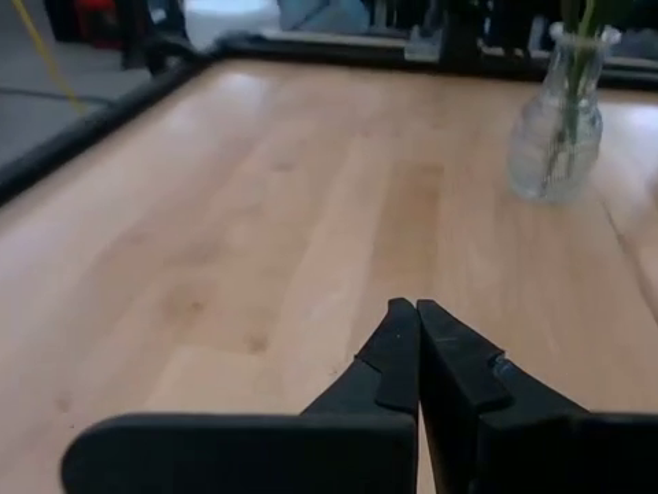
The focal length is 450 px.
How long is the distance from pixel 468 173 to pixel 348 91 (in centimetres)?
24.9

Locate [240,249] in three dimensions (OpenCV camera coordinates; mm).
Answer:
(-63, 2, 328)

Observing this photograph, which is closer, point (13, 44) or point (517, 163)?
point (517, 163)

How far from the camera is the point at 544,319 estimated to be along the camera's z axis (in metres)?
0.263

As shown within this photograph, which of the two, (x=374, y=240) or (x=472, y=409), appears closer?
(x=472, y=409)

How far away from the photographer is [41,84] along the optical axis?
3.011m

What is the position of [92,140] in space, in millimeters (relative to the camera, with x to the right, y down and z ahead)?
(-234, -106, 467)

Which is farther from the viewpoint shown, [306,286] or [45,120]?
[45,120]

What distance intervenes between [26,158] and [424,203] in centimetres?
35.4

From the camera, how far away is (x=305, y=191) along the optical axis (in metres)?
0.390

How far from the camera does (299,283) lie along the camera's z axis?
0.297m

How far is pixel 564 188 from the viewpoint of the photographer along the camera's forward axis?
35.0 cm

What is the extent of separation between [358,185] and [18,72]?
367.7 cm

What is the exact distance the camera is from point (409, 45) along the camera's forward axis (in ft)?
2.240

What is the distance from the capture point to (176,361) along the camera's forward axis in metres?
0.251

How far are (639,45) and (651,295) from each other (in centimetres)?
67.6

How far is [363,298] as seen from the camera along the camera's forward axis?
28.4 centimetres

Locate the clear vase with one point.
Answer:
(555, 117)
